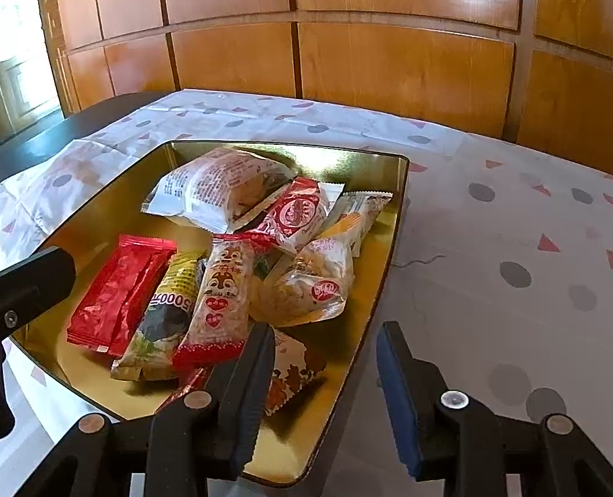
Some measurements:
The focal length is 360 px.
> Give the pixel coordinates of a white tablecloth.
(598, 293)
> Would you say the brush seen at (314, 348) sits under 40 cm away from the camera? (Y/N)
I can't tell, because I don't see any brush.
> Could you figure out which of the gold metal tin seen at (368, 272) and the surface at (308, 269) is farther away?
The gold metal tin seen at (368, 272)
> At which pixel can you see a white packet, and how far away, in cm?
(209, 189), 28 cm
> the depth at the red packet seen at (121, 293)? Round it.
24 cm
